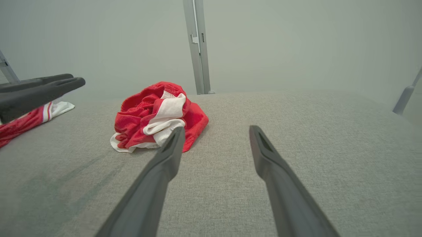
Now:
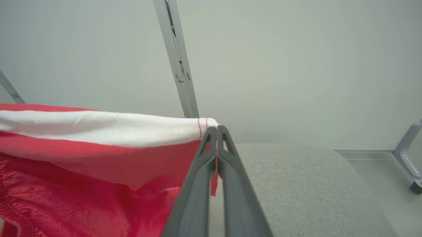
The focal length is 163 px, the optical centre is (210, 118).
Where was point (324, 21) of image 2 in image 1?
out of view
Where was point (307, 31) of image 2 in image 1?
out of view
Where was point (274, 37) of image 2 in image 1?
out of view
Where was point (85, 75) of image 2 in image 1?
[105, 38]
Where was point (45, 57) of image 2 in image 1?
[63, 19]
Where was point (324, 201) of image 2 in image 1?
[384, 117]
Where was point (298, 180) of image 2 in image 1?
[352, 106]
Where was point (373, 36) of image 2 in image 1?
out of view
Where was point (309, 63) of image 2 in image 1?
[333, 25]
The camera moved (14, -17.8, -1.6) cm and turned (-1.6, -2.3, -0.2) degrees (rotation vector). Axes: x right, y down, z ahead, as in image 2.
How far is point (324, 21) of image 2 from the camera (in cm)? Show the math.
Same point in image 1: out of view, so can't triangulate
Depth ~ 52.9 cm
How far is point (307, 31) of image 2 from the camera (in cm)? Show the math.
Same point in image 1: out of view, so can't triangulate
Depth ~ 55.2 cm
